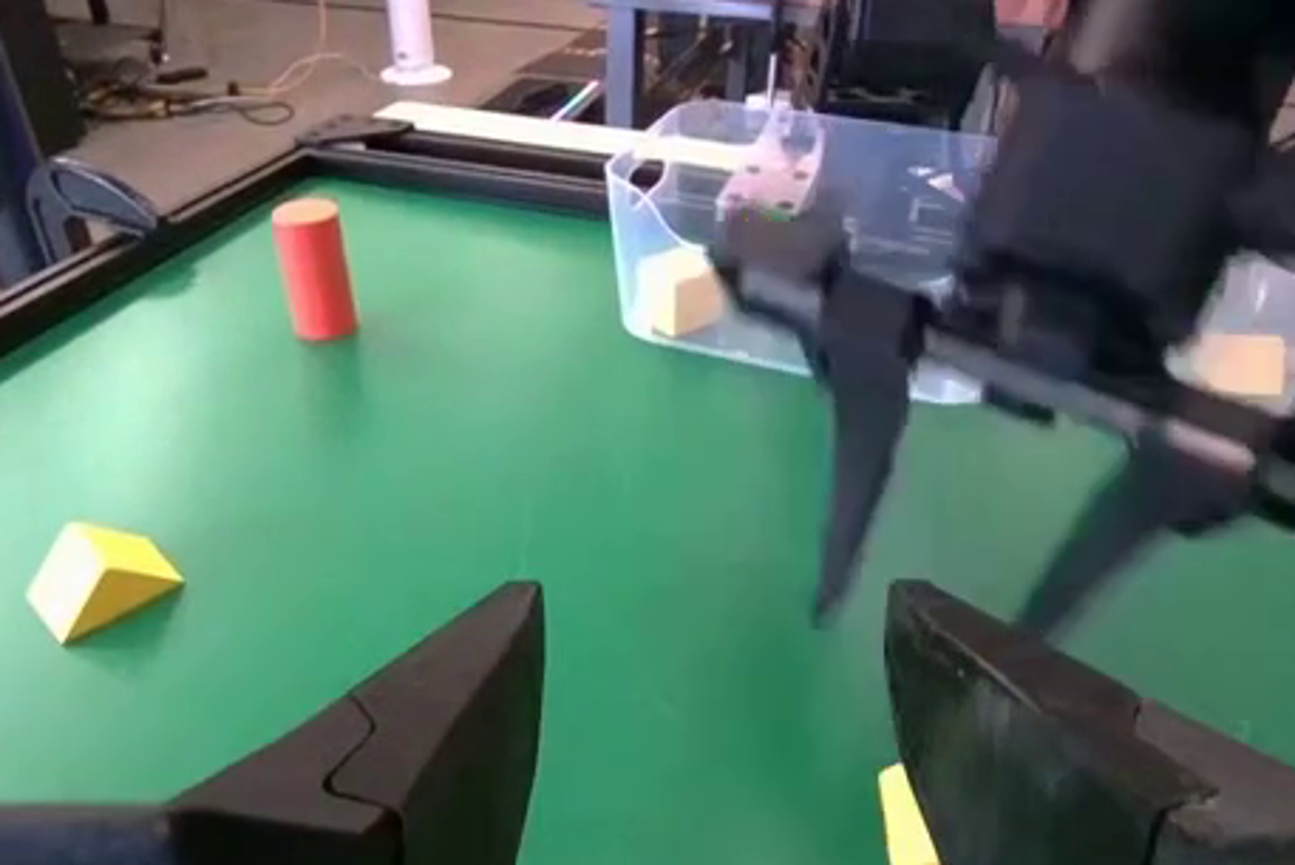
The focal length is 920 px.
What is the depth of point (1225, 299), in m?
0.367
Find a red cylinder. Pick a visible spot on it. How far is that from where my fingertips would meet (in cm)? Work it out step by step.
Where the fingertips would meet: pixel (726, 628), depth ≈ 11.0 cm
Red cylinder: pixel (310, 236), depth ≈ 41.7 cm
Forward = object depth - fingertip depth = 41.7 - 11.0 = 30.7 cm
Right of the fingertips ≈ -16.0 cm
Down from the fingertips ≈ -12.4 cm
Straight-line distance = √(forward² + right² + down²) = √(30.7² + (-16.0)² + (-12.4)²) = 36.8 cm
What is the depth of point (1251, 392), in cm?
37.6
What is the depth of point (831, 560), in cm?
24.8
